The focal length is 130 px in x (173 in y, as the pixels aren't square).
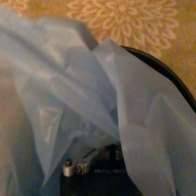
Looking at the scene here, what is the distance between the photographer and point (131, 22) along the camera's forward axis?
1.711 feet

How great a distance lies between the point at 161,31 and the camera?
50.4cm

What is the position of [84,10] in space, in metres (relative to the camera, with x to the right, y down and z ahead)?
(-0.057, -0.270, 0.550)

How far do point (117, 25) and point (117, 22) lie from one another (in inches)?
0.55

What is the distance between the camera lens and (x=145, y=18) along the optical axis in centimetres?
52.2

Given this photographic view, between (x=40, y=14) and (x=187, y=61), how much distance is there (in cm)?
58.7

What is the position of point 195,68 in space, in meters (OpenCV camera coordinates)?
(0.348, -0.079, 0.458)

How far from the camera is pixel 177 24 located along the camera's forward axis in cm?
50.9

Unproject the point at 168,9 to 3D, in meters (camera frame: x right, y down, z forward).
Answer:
(0.288, -0.272, 0.530)

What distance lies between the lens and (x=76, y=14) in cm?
54.7

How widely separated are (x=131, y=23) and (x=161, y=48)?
0.449 feet

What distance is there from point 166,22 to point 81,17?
0.338 m

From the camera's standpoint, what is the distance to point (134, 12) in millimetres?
534

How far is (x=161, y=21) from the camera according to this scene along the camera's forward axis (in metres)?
0.515

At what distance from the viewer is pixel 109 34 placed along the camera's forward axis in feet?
1.672

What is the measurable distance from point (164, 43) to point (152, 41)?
0.046 metres

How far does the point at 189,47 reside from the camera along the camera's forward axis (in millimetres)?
480

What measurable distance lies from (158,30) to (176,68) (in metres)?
0.134
